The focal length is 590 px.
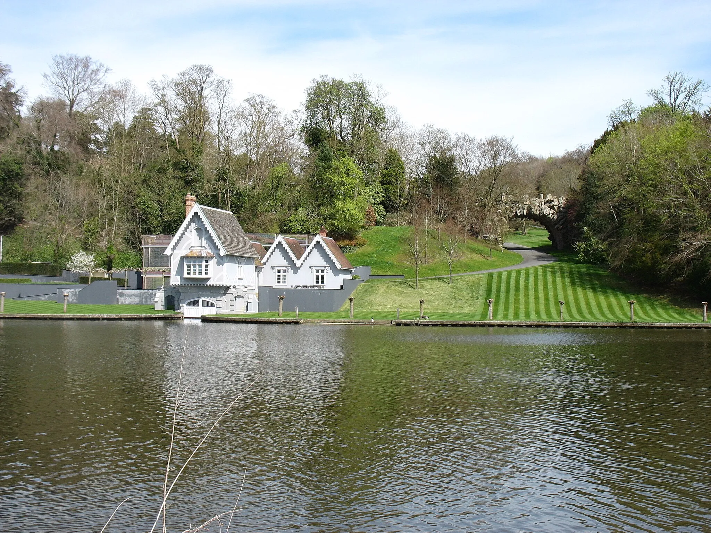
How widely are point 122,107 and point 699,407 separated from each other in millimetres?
74677

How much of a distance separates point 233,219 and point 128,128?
95.9ft

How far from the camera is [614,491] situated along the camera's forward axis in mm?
10727

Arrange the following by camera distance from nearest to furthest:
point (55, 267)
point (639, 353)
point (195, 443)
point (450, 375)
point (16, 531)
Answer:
point (16, 531) → point (195, 443) → point (450, 375) → point (639, 353) → point (55, 267)

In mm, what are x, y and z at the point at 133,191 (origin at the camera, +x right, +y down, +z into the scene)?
(-26781, -9081, 71875)

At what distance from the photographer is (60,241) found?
6719cm

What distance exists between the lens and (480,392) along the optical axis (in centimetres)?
1900

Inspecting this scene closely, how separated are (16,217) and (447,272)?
48558 millimetres

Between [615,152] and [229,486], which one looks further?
[615,152]

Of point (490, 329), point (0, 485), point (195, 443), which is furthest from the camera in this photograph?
point (490, 329)

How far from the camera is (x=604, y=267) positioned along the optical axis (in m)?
62.9

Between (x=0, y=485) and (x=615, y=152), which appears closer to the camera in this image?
(x=0, y=485)

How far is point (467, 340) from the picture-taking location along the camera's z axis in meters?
34.1

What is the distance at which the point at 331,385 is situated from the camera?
19906mm

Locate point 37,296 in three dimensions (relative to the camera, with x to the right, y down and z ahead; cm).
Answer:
(-3124, 295, 5841)

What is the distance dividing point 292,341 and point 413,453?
66.4 ft

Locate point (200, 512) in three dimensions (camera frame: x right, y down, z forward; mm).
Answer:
(-2509, 3967, 9609)

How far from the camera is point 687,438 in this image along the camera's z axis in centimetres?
1406

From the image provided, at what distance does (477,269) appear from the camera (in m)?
66.5

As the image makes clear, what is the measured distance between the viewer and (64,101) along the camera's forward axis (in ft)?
242

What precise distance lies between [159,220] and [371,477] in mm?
63668

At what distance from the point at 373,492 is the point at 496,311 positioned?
4157 centimetres

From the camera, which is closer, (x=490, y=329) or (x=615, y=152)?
(x=490, y=329)
